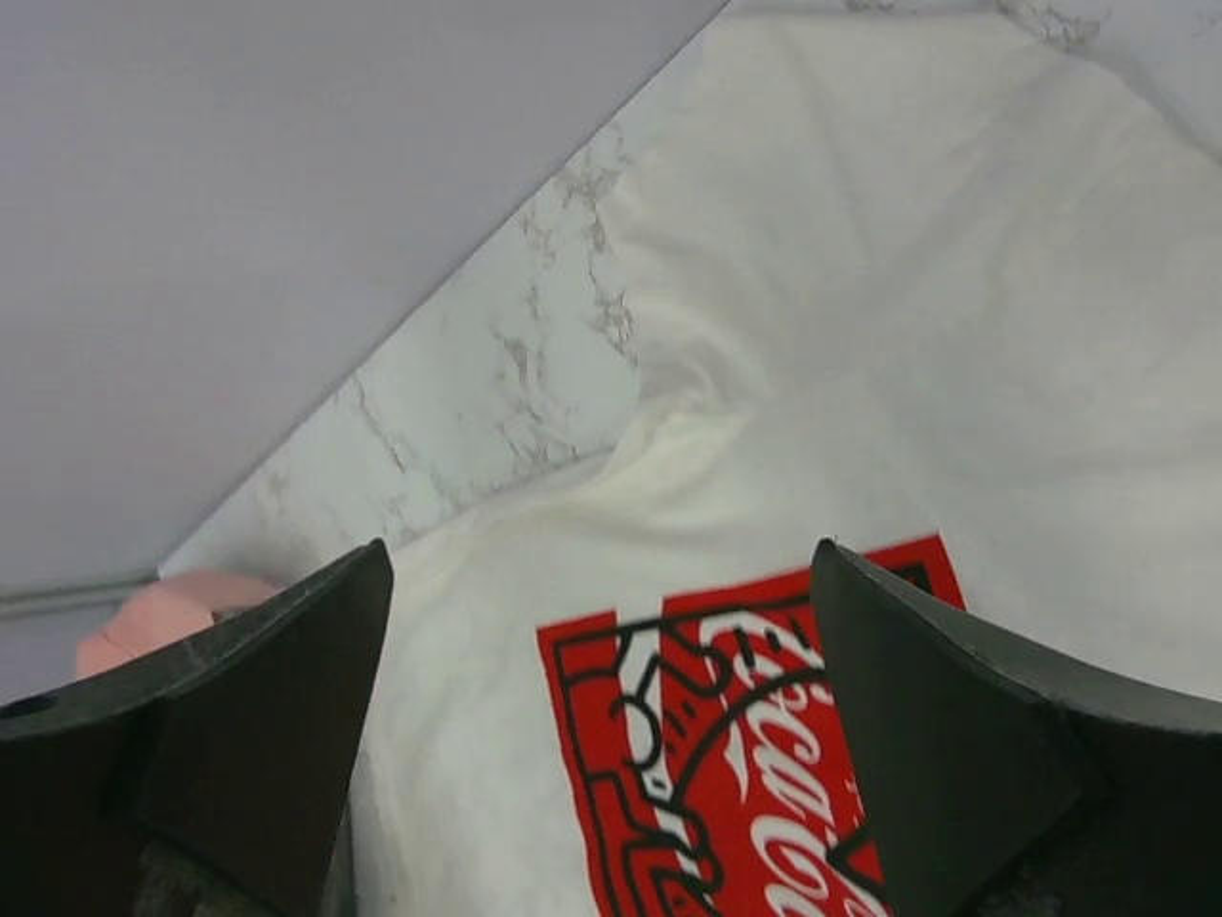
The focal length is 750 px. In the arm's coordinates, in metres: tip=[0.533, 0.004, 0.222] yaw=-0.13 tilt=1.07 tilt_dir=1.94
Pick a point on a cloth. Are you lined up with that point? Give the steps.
Cloth: pixel (919, 249)
Spot straight below the gripper: (939, 512)
Gap right in the image ≈ -0.007 m
Gap up in the image ≈ 0.113 m
Image right, in the arm's axes = (cos(yaw), sin(yaw)) = (cos(-0.13), sin(-0.13)) = (0.992, -0.130)
Image up, in the arm's axes = (-sin(yaw), cos(yaw)) = (0.130, 0.992)
Move = gap right · image right + gap up · image up = -0.007 · (0.992, -0.130) + 0.113 · (0.130, 0.992) = (0.008, 0.113) m
New position = tip + move = (0.533, 0.004) + (0.008, 0.113) = (0.541, 0.117) m
Distance to move = √(0.008² + 0.113²) = 0.113 m
Lined up (within 0.02 m)? 0.113 ≥ 0.02, so no
